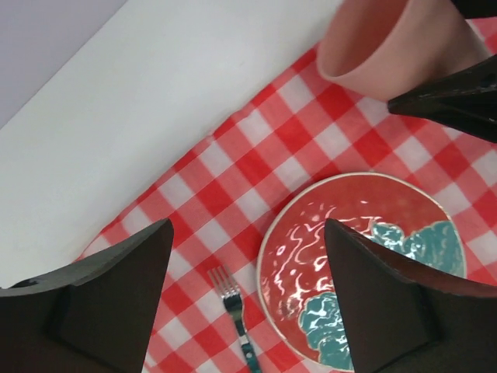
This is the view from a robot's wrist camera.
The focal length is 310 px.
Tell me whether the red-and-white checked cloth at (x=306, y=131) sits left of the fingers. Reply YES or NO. NO
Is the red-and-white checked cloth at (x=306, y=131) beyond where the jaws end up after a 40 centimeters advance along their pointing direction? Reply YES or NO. NO
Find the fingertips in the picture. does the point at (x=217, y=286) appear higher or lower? lower
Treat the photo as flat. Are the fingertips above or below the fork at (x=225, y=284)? above
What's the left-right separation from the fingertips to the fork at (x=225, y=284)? 2.7 centimeters to the left
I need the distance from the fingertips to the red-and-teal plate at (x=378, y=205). 22.4 centimeters
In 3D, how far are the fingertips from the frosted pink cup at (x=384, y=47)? 13.6 centimeters
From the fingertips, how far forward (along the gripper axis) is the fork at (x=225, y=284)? 5.7 centimeters
